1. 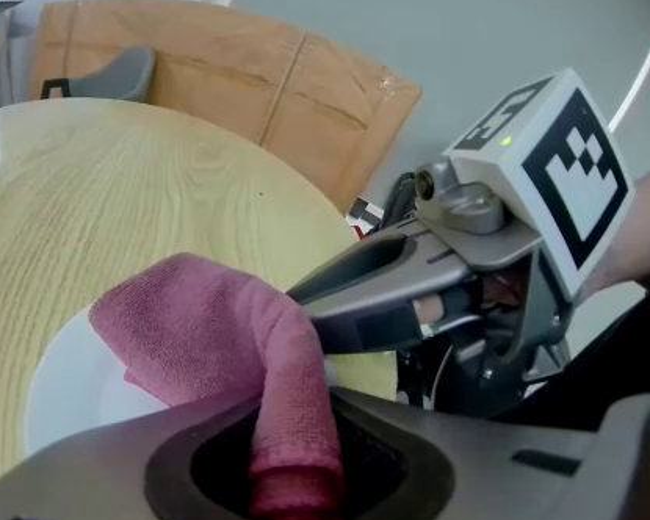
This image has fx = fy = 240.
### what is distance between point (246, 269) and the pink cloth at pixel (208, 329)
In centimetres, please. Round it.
8

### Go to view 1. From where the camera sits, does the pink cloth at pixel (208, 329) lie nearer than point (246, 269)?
Yes.

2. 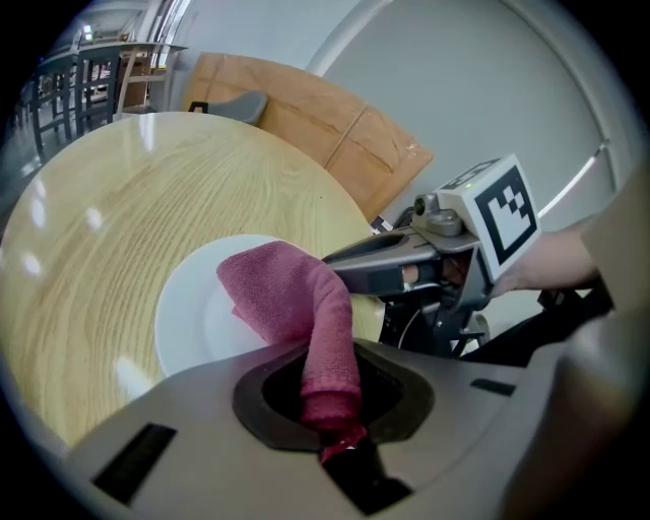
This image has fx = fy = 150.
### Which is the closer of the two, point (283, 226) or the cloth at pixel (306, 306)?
cloth at pixel (306, 306)

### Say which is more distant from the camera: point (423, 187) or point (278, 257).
point (423, 187)

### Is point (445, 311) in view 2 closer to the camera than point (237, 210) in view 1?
Yes.

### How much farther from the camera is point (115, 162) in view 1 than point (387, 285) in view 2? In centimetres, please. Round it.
6

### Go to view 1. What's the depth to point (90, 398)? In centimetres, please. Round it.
6

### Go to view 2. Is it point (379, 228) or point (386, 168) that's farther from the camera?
point (379, 228)

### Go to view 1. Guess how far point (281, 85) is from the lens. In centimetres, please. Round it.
69

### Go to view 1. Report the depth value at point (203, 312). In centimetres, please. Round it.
11

